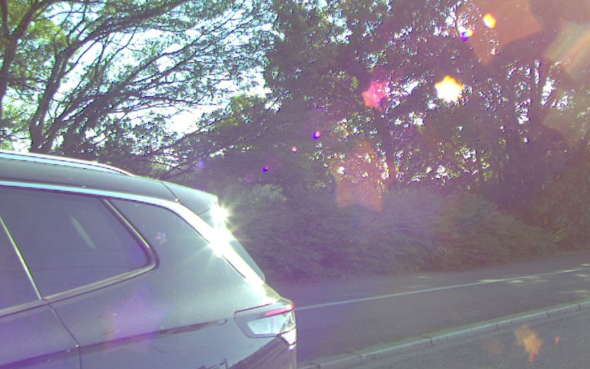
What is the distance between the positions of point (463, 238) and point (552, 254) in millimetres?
4521

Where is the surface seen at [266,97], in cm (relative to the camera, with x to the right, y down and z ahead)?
(-69, -194, 1538)

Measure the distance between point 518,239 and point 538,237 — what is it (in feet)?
4.86

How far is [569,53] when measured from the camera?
19.6 m

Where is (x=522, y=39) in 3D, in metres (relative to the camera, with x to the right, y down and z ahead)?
(5.95, -3.70, 18.67)

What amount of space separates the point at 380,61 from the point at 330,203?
987 centimetres

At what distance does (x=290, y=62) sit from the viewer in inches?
465

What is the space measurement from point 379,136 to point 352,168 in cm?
243

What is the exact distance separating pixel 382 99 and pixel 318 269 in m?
11.7

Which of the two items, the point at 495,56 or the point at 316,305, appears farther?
the point at 495,56

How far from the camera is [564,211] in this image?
824 inches

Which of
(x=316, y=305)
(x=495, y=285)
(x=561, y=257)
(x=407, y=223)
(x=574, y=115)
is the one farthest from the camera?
(x=574, y=115)

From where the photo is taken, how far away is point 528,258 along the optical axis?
1783 cm

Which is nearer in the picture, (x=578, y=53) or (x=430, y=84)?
(x=578, y=53)

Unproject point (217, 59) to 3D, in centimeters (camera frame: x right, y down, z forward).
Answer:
(-137, -212, 1165)

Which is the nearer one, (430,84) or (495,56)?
(430,84)

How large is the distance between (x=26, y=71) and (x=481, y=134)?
44.8ft

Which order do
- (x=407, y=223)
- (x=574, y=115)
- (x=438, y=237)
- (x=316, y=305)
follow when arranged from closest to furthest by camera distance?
(x=316, y=305), (x=407, y=223), (x=438, y=237), (x=574, y=115)

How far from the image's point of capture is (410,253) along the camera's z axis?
14588 mm

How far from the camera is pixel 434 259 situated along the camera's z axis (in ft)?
49.7

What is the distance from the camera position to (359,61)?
21.8 m

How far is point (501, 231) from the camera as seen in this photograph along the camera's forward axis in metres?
17.3

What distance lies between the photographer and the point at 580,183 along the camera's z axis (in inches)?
846
